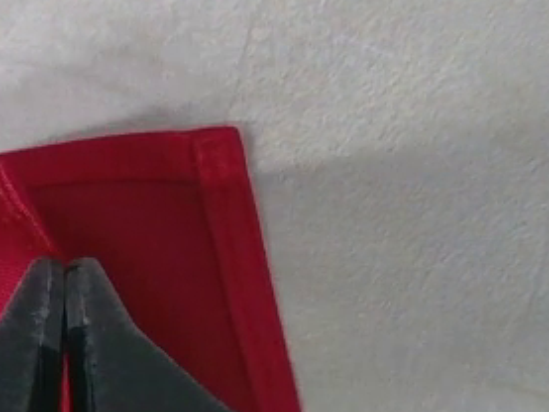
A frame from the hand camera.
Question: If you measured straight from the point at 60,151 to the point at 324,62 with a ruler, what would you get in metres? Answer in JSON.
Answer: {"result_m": 0.057}

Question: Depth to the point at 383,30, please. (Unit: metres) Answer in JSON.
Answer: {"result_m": 0.169}

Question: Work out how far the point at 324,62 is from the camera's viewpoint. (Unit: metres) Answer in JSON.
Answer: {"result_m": 0.171}

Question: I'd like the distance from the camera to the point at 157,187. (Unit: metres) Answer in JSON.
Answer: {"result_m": 0.178}

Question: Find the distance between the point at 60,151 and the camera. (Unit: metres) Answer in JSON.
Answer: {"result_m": 0.179}

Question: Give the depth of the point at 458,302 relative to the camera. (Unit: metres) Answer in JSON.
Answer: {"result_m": 0.174}

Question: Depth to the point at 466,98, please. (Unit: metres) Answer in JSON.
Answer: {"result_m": 0.169}

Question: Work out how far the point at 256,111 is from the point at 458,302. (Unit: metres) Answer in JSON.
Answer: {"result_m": 0.052}

